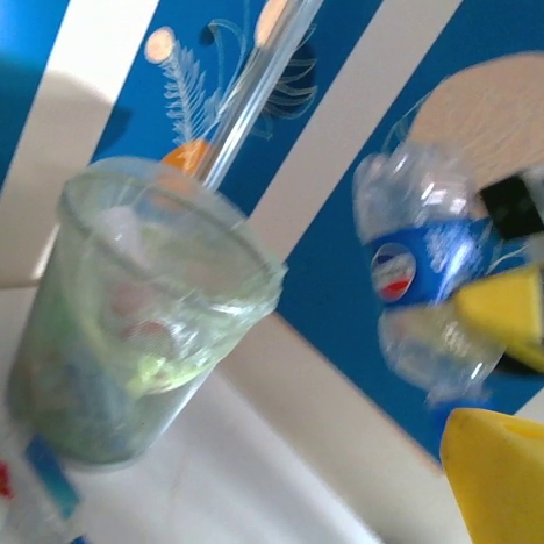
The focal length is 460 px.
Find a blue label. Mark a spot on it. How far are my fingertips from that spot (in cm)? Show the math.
Where the fingertips would meet: at (212, 434), depth: about 9.4 cm
Blue label: at (420, 264), depth: about 23.7 cm
Forward = object depth - fingertip depth = 23.7 - 9.4 = 14.3 cm
Right of the fingertips: about 11.0 cm
Down from the fingertips: about -3.5 cm
Distance = sqrt(forward^2 + right^2 + down^2) = sqrt(14.3^2 + 11.0^2 + (-3.5)^2) = 18.4 cm
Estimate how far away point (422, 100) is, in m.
0.70
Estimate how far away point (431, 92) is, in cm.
69.1
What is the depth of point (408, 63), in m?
0.71
